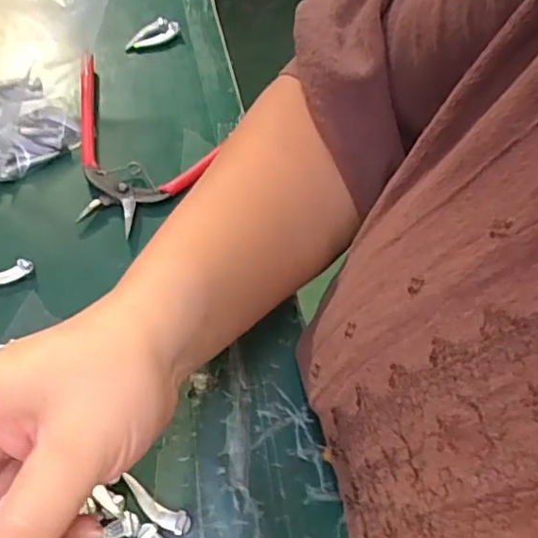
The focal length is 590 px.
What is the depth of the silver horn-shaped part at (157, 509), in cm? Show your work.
Opposite edges: (122, 478), (190, 525)
Real size ≈ 3.7 cm
Size in the image = √((190 - 122)² + (525 - 478)²) = 83 px
Depth = focal length · real size / size in the image = 590 · 3.7 / 83 = 26.3 cm
